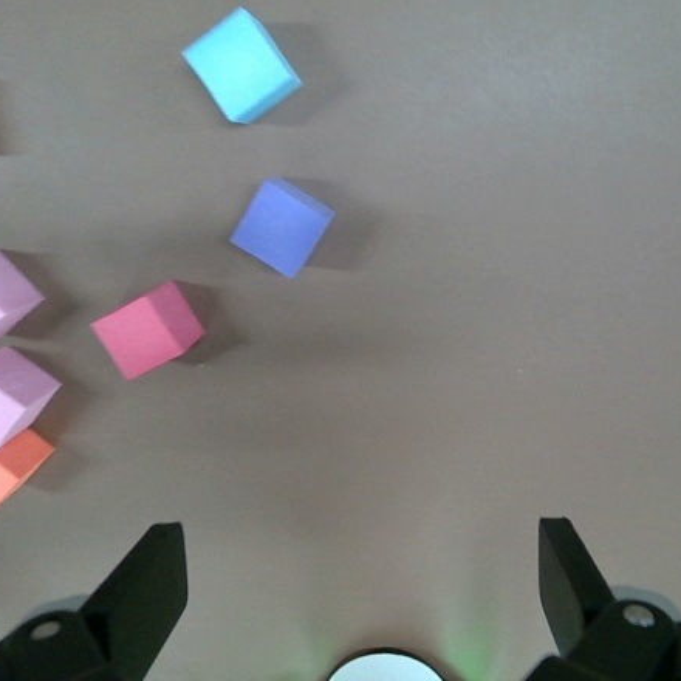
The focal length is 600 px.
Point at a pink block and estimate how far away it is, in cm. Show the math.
Location: (153, 328)
Endpoints: (109, 353), (191, 309)
Size in pixels = √((191 − 109)² + (353 − 309)²) = 93 px
Actual size ≈ 8.0 cm
Depth = focal length × actual size / size in pixels = 600 × 8.0 / 93 = 51.6 cm
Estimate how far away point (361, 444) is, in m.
0.608
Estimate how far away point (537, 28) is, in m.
0.501
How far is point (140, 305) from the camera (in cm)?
51.1
